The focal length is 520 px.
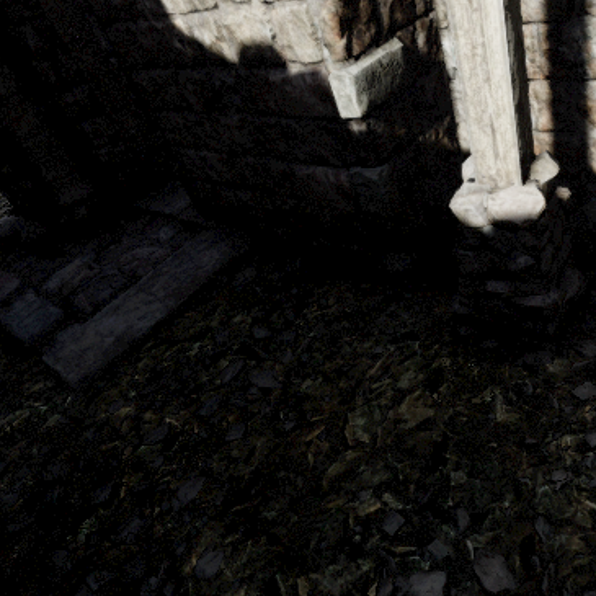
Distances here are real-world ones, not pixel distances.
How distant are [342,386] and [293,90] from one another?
87.7 inches

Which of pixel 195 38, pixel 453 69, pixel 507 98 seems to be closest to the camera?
pixel 507 98

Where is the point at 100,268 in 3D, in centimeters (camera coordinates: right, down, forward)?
(-231, -35, 687)

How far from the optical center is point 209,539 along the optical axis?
3245mm

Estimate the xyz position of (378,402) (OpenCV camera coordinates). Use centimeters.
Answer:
(57, 72, 353)

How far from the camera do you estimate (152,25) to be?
4791mm

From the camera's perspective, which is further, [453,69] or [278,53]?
[453,69]

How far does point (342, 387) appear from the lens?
3789mm

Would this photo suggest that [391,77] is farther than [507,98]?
Yes

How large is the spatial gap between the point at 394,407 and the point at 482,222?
1340 millimetres

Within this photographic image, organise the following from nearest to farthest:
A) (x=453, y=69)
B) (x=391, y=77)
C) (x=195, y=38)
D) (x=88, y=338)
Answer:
(x=391, y=77) < (x=453, y=69) < (x=195, y=38) < (x=88, y=338)

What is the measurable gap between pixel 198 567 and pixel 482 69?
10.3ft

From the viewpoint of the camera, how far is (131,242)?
714 centimetres

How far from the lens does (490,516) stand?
2.57m

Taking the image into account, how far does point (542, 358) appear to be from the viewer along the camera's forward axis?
3.30 metres

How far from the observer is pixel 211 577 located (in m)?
3.04

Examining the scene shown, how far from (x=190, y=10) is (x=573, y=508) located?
4.38m

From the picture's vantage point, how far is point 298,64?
3830 mm

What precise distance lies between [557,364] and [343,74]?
242 cm

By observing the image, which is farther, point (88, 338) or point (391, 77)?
point (88, 338)

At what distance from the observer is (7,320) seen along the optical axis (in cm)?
646

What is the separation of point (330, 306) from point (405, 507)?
2172 millimetres

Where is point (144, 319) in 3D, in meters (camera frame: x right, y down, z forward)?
(-1.46, 0.22, 5.55)
